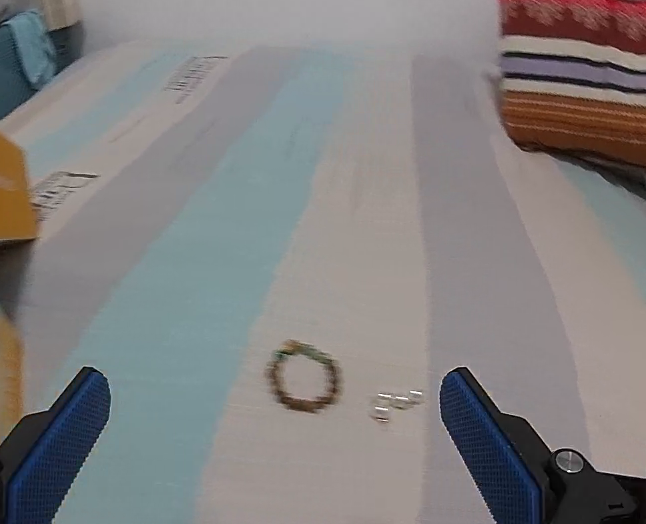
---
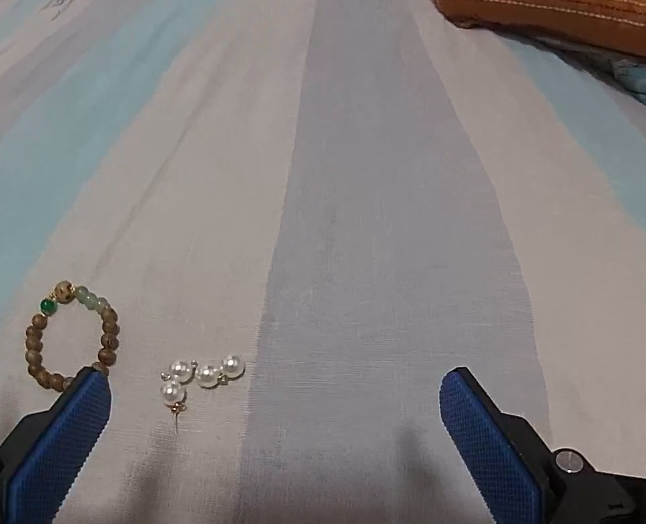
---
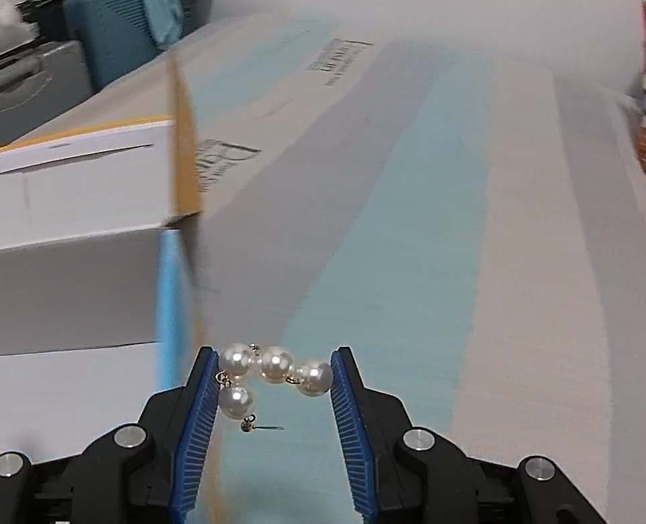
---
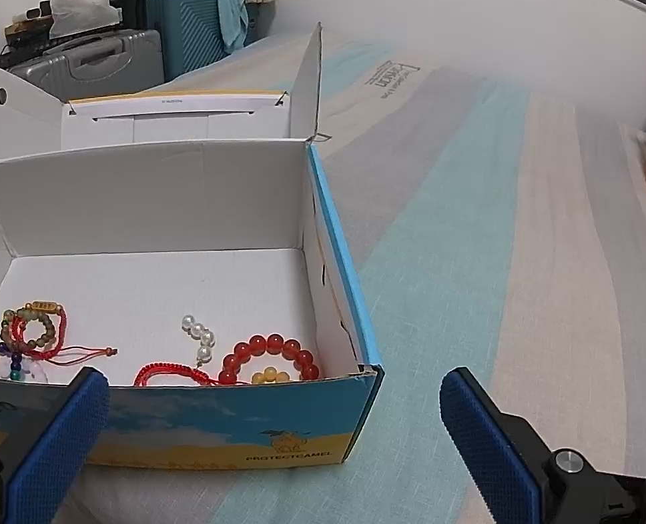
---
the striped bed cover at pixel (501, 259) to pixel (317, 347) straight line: 25.6 centimeters
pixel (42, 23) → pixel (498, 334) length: 112.4 centimeters
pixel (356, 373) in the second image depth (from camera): 18.7 centimeters
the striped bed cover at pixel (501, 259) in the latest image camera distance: 44.8 centimeters
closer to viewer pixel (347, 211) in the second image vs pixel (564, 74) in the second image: pixel (347, 211) in the second image
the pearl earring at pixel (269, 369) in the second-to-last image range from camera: 11.9 centimeters
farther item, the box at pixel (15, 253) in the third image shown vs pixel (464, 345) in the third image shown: pixel (464, 345) in the third image shown
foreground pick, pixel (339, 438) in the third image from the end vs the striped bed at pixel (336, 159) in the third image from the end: pixel (339, 438) in the third image from the end
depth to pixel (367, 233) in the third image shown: 44.6 centimeters
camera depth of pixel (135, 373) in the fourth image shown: 28.7 centimeters
